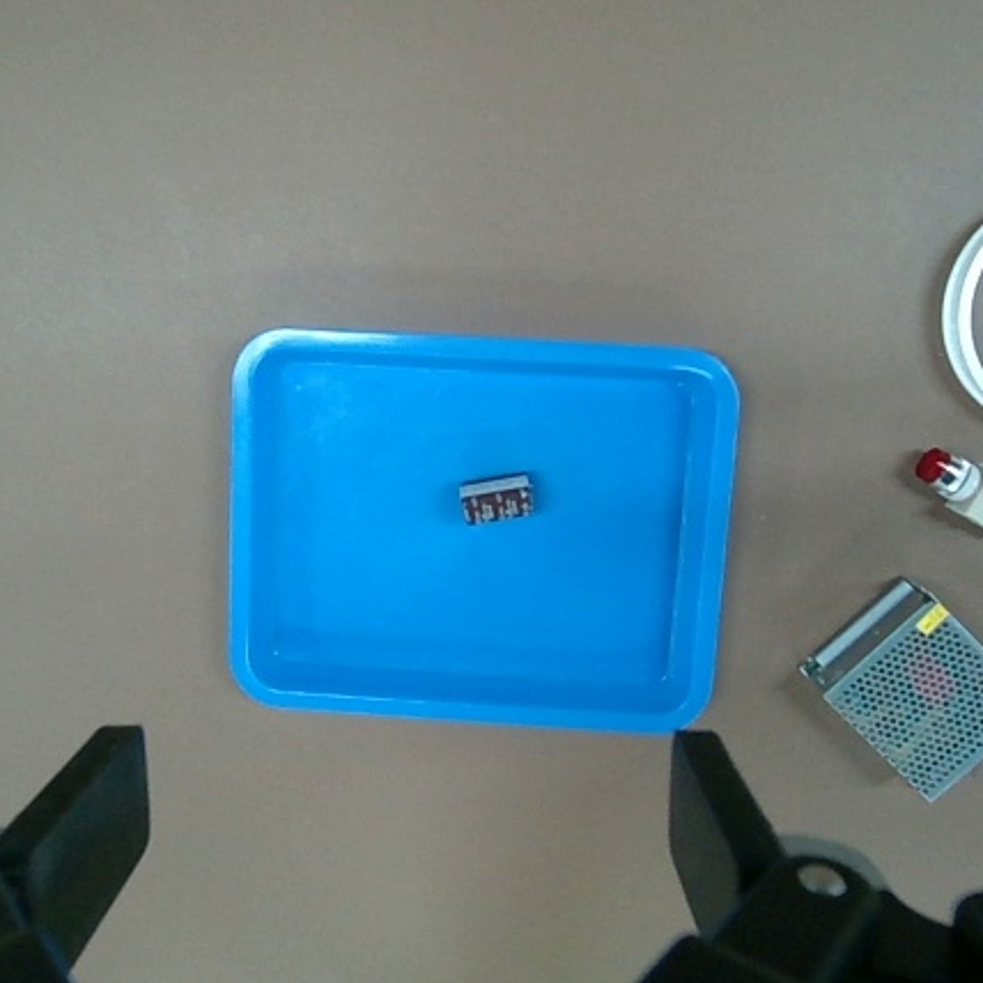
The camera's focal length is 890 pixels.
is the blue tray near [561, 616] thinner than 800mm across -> yes
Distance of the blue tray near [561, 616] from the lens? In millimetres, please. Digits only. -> 635
